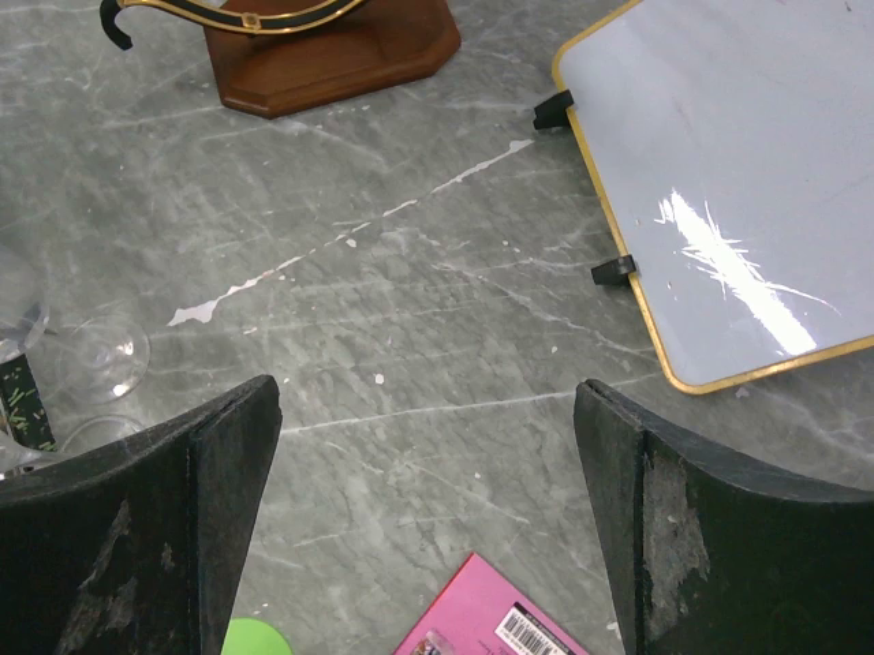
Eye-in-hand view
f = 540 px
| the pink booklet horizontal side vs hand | right |
